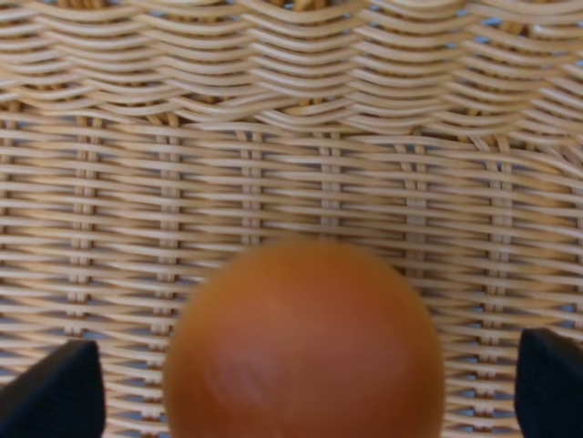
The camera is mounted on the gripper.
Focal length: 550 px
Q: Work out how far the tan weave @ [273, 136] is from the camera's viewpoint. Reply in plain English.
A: Around 162 mm.
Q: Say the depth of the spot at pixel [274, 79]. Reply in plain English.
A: The camera is 147 mm from the spot at pixel [274, 79].
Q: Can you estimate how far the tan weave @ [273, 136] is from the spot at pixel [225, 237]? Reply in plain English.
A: Just about 33 mm.
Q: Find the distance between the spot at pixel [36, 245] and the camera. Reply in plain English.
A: Roughly 167 mm.
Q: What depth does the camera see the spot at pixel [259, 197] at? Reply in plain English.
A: Estimated at 163 mm.
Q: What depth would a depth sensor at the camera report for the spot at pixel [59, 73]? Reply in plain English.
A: I'd say 152 mm.
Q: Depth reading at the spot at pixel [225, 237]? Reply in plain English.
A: That's 164 mm.
